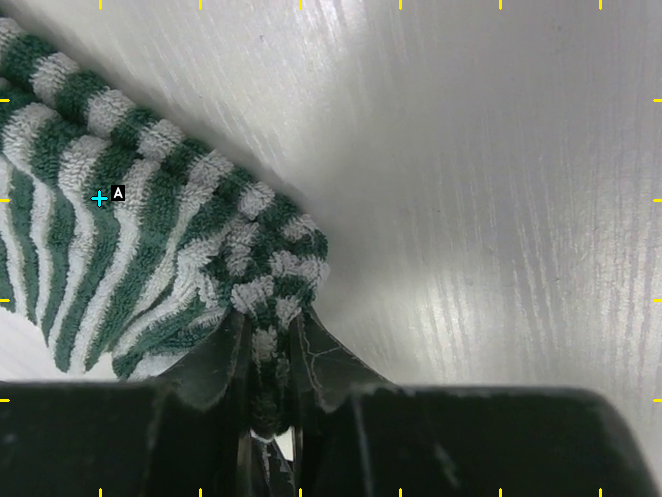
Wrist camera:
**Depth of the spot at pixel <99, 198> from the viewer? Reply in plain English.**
It's roughly 12.6 cm from the lens.

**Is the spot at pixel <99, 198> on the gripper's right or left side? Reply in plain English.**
From what I can see, left.

